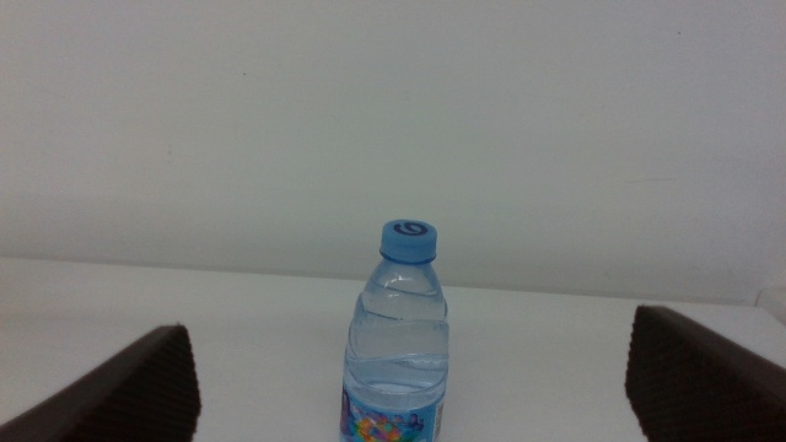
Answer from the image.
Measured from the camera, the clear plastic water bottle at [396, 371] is 13.9 inches away.
